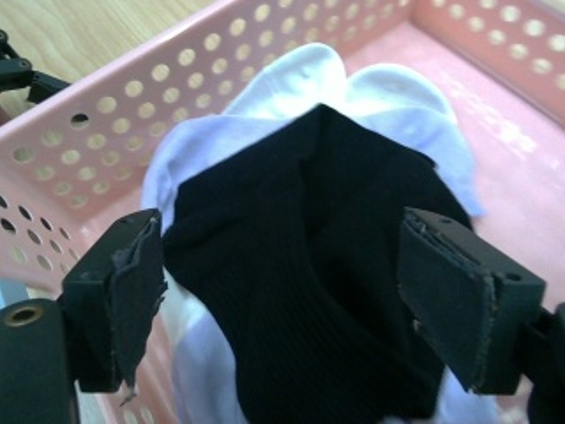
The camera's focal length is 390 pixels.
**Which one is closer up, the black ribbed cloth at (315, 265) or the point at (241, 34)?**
the black ribbed cloth at (315, 265)

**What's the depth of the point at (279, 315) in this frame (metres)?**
approx. 0.144 metres

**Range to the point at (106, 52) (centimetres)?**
approx. 28.8 centimetres

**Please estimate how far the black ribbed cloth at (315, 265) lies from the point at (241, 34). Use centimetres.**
approx. 12.6 centimetres

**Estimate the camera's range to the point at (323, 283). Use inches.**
approx. 5.6 inches

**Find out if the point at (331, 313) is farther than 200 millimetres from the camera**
no

